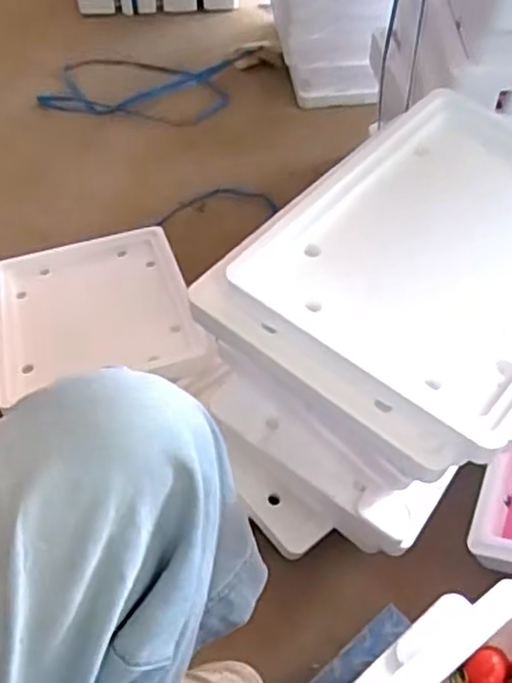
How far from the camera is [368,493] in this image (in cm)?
73.6

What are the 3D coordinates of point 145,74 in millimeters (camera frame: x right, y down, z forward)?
(-224, -540, 1482)

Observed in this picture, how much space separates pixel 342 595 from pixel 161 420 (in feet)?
1.630

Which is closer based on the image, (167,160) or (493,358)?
(493,358)

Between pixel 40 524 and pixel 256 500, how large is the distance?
1.629 feet

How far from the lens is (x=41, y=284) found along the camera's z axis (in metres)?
1.068

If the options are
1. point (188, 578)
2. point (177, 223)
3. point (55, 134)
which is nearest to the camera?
point (188, 578)

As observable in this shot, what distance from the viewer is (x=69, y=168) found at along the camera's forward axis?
1.304m

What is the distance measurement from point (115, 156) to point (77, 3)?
18.53 inches

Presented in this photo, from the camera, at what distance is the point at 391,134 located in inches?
27.38

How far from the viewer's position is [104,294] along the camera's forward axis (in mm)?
1038

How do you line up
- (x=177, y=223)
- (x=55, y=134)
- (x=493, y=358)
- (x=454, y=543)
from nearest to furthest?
(x=493, y=358), (x=454, y=543), (x=177, y=223), (x=55, y=134)

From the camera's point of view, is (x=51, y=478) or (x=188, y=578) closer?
(x=51, y=478)

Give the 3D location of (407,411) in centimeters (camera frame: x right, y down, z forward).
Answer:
(11.9, 5.5, 53.9)

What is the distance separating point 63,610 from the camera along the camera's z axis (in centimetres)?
36.6

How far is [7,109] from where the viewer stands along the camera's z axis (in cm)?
133.2

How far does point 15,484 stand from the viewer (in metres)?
0.356

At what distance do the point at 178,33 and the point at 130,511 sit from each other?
1.462 m

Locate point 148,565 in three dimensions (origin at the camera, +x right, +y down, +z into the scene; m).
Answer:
(-0.062, 0.128, 0.394)

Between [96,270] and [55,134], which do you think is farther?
[55,134]

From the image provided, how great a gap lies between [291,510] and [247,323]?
12.29 inches

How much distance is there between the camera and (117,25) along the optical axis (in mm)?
1596

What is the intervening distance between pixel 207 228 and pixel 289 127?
11.00 inches
